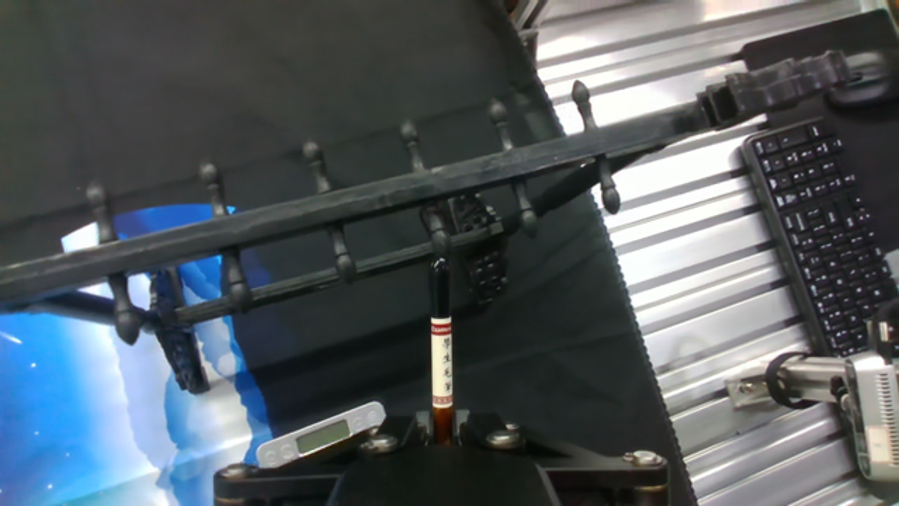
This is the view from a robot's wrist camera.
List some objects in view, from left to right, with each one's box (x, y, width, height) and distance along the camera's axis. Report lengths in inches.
black mouse pad: [0, 0, 695, 505], 21.3 in
blue white poster: [0, 205, 271, 301], 19.5 in
white digital thermometer: [257, 402, 129, 66], 20.6 in
black mouse pad: [742, 10, 157, 242], 27.0 in
black keyboard: [743, 119, 156, 237], 25.2 in
black computer mouse: [827, 49, 72, 59], 26.8 in

